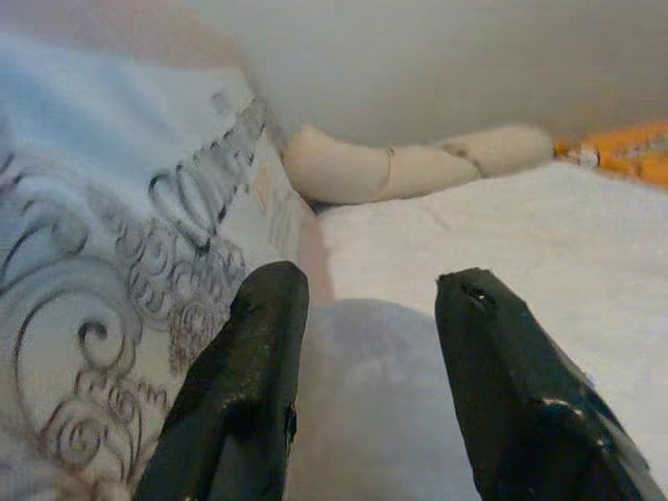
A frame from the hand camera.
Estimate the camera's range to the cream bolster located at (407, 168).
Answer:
1069 mm.
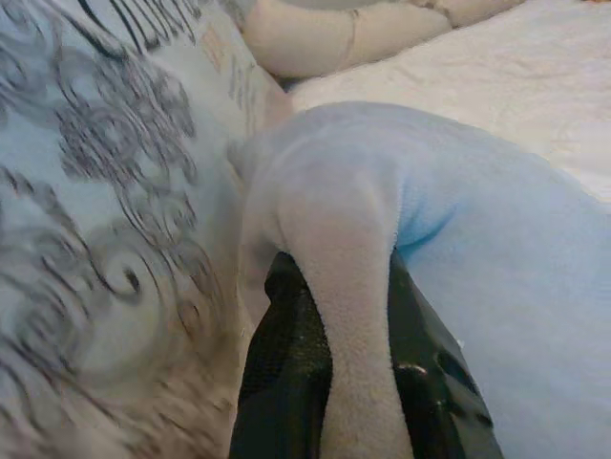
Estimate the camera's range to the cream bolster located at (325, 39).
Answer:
912 mm.
